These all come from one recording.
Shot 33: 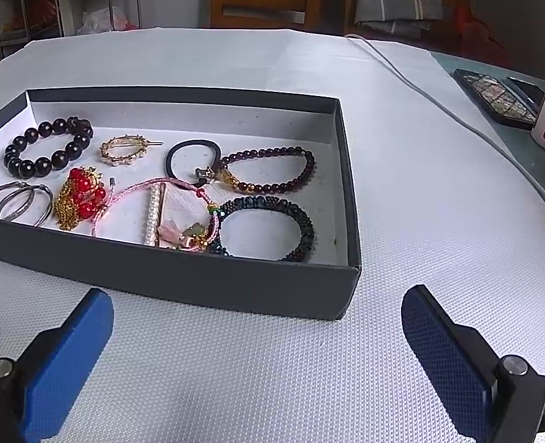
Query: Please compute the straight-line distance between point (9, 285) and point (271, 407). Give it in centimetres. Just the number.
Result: 15.8
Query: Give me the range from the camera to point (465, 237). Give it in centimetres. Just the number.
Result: 21.6
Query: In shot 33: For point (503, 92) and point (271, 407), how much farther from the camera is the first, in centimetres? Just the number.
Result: 27.0
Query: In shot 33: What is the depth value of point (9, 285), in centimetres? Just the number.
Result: 16.5
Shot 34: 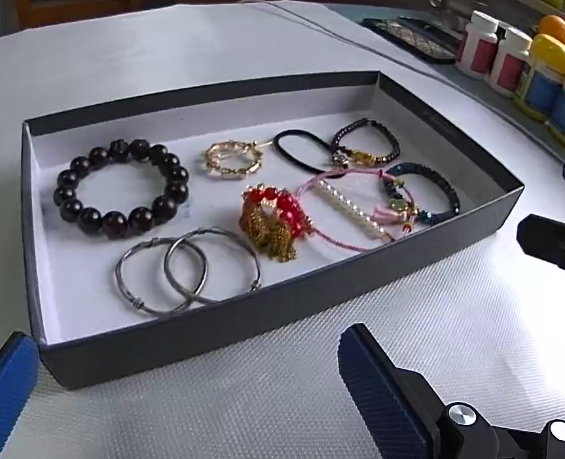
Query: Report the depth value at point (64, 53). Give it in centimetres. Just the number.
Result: 38.6
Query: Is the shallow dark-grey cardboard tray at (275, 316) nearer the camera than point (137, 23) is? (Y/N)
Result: Y.
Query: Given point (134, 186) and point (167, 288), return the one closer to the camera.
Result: point (167, 288)
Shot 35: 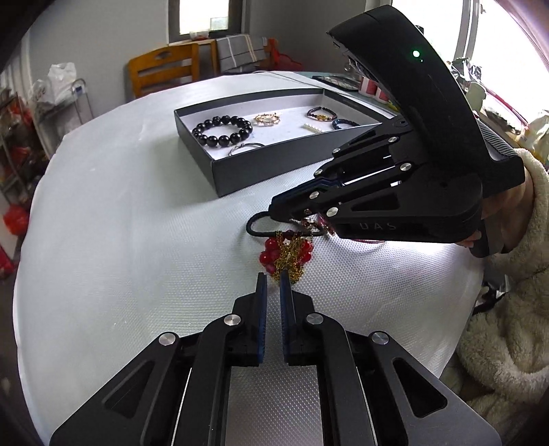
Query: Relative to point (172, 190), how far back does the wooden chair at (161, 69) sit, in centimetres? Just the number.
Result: 62.7
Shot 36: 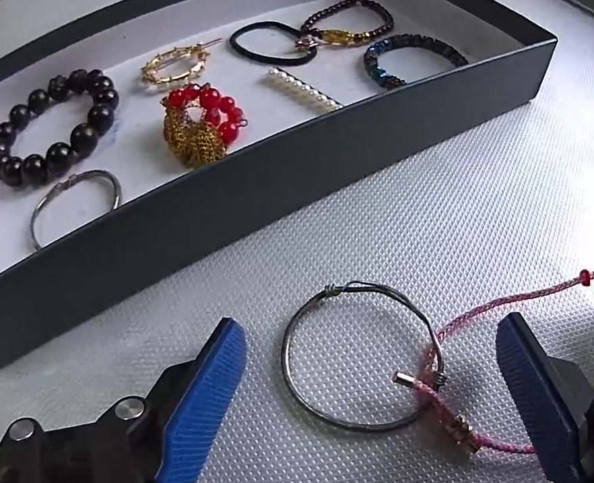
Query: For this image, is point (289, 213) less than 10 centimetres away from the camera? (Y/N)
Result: N.
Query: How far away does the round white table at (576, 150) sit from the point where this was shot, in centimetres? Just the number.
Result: 16.9
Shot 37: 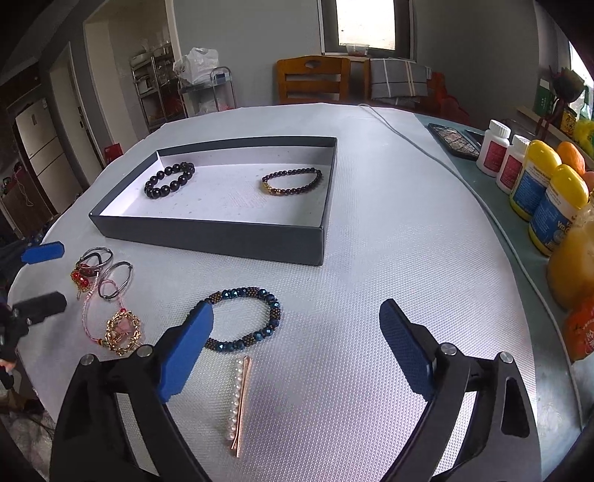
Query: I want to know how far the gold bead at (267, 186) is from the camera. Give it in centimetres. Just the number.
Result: 24.1
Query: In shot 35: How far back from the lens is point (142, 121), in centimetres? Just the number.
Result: 31.4
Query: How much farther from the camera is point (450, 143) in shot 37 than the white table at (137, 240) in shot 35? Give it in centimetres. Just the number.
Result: 16.8
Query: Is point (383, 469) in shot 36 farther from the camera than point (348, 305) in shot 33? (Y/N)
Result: N.
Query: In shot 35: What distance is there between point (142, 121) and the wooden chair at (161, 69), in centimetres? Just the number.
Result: 94.3
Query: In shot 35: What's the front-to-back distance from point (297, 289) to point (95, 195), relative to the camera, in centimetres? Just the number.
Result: 4.7
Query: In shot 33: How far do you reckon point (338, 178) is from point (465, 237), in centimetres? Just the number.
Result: 9.6
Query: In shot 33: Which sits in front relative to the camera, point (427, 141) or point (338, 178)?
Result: point (338, 178)
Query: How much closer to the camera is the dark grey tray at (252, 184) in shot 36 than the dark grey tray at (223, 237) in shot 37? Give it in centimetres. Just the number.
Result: 4.2
